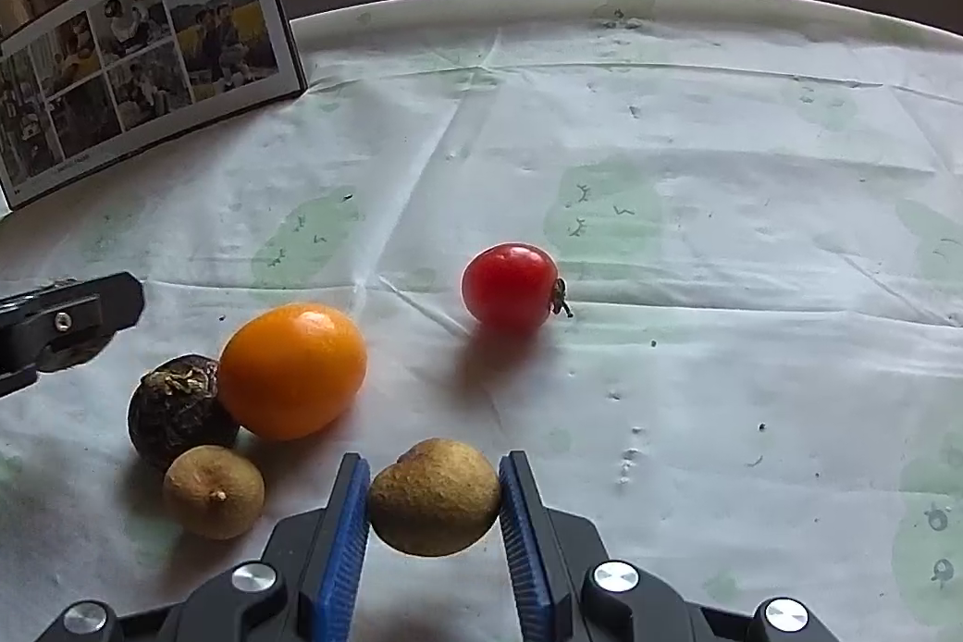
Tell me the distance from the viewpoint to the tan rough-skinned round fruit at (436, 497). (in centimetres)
10.7 cm
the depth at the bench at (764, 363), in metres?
0.146 m
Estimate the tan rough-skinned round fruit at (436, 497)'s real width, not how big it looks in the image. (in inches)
1.1 in
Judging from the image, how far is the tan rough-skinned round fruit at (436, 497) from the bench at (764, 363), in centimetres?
10.6 cm
